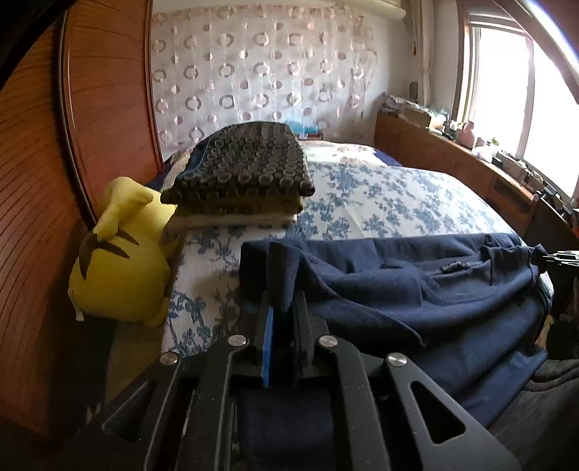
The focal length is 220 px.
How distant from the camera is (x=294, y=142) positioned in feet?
1.137

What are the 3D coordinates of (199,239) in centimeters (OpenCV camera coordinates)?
(-10.0, -0.6, 25.3)

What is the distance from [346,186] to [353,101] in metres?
2.033

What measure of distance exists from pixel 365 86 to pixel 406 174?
1976 millimetres

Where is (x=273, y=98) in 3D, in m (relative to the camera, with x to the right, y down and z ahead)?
(-0.092, -1.338, 1.738)

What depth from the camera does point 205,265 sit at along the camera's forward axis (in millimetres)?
223

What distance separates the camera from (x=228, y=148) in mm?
318

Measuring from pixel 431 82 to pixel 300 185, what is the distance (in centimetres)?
240.7

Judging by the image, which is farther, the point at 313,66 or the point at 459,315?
the point at 313,66

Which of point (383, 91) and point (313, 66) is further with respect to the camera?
point (383, 91)

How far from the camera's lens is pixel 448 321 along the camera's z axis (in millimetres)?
152

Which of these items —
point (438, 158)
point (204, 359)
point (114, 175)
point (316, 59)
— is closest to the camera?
point (204, 359)

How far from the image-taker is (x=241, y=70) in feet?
4.924

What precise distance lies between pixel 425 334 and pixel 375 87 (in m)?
2.479

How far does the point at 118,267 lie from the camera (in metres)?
0.334

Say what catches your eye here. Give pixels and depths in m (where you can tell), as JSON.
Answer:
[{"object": "wooden wardrobe", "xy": [54, 180]}, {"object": "blue floral cover", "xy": [380, 203], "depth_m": 0.339}, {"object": "yellow plush toy", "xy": [119, 261], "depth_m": 0.342}, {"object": "navy blue garment", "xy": [415, 290], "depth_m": 0.183}, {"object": "wooden sideboard", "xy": [470, 163]}]

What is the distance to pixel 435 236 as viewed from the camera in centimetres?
24.9

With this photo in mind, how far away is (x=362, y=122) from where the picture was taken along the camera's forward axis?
1.977 m
